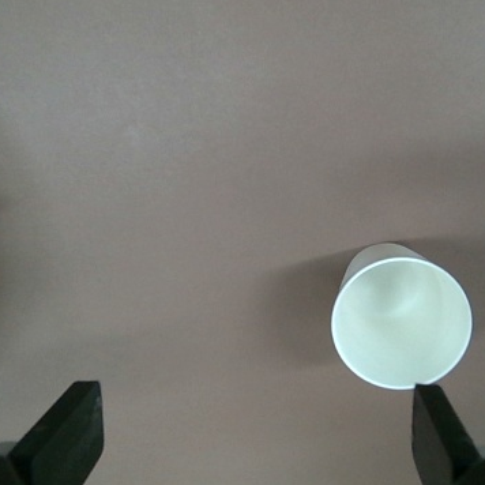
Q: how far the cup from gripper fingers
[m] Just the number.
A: 0.228
